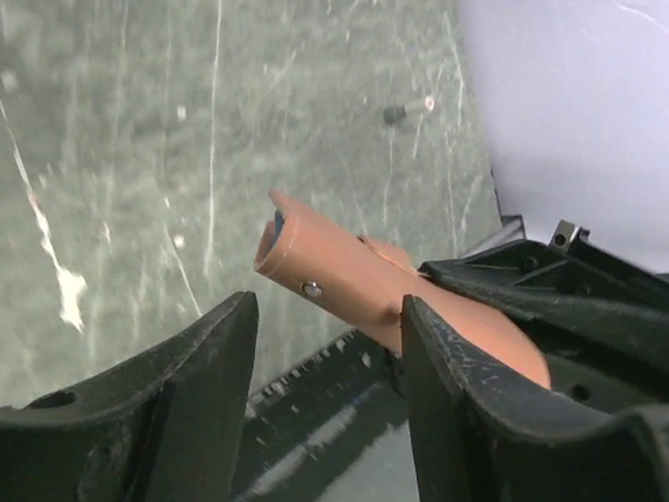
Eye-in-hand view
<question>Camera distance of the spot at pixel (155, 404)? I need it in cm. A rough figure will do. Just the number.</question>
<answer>7</answer>
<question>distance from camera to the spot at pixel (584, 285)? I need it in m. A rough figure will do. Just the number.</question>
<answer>0.24</answer>
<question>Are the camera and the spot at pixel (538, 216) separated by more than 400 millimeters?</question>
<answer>Yes</answer>
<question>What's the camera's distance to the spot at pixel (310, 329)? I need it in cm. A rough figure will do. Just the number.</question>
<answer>47</answer>
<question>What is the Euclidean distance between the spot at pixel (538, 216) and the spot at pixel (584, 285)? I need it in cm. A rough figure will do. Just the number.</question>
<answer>59</answer>
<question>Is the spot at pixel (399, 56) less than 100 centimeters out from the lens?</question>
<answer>Yes</answer>
